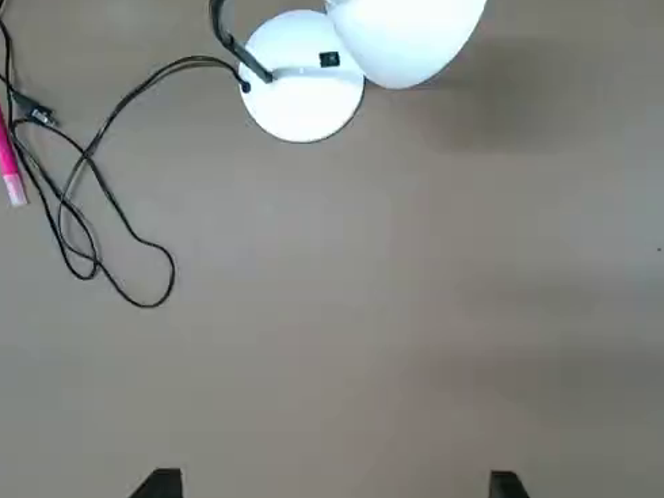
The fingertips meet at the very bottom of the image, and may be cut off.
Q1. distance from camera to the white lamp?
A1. approximately 301 mm

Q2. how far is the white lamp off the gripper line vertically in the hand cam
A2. up 191 mm

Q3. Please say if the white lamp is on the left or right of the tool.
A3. right

